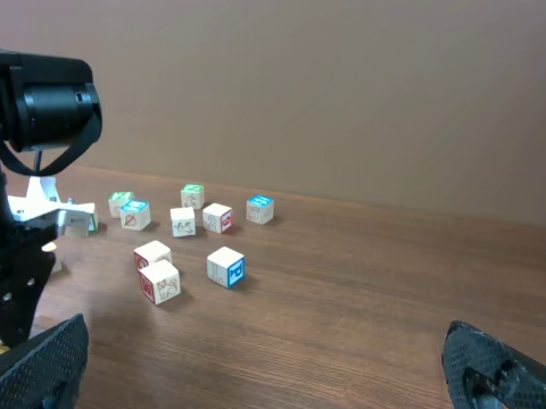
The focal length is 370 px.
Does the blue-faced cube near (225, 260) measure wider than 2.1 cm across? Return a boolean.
True

